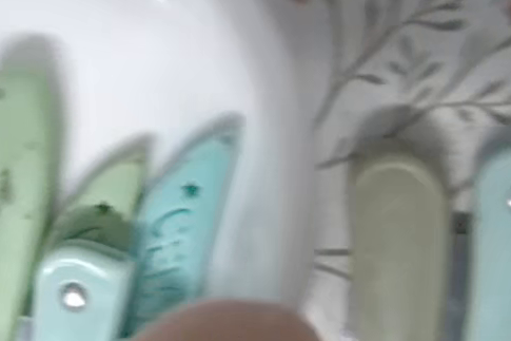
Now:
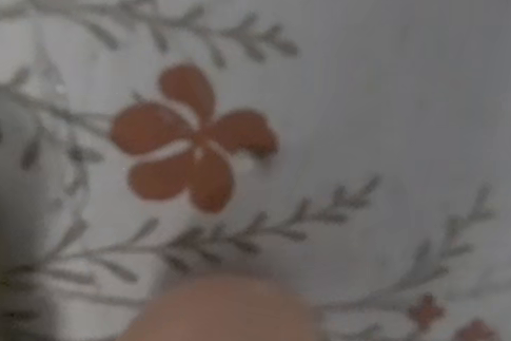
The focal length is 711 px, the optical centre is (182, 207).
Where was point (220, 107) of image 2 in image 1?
out of view
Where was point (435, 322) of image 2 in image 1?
out of view
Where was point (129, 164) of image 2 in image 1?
out of view
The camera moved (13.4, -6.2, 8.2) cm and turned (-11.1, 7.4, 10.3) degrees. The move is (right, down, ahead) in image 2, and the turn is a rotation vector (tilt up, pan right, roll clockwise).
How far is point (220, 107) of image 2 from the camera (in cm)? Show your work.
In image 1: out of view, so can't triangulate
Estimated depth ≈ 6.7 cm
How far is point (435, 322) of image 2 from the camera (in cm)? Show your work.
In image 1: out of view, so can't triangulate
Estimated depth ≈ 7.8 cm
